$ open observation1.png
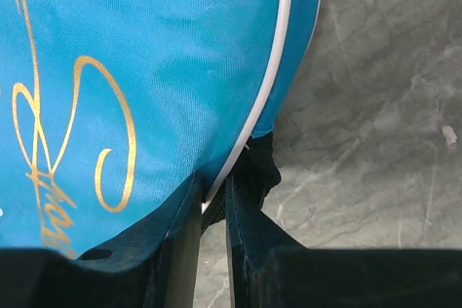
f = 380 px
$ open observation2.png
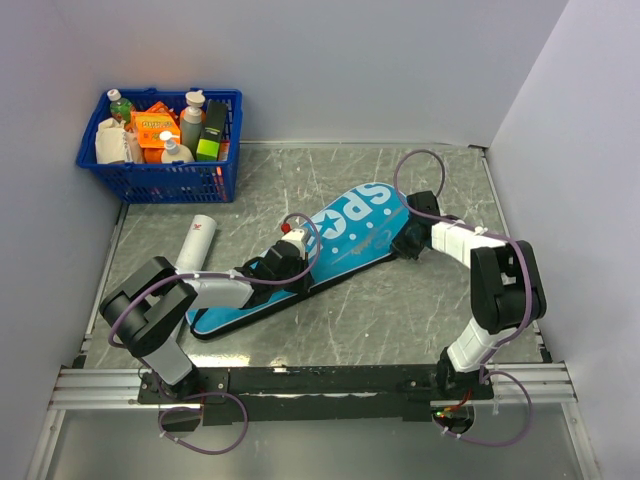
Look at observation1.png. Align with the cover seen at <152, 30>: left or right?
left
